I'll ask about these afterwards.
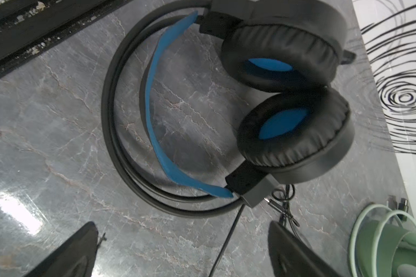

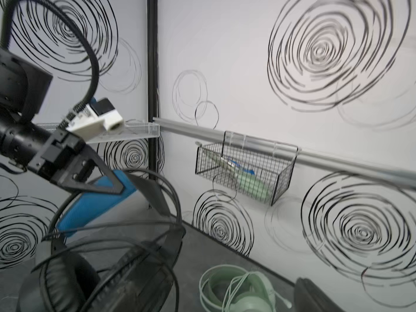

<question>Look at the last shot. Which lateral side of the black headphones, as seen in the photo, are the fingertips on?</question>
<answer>right</answer>
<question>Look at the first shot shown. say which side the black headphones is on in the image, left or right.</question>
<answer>right</answer>
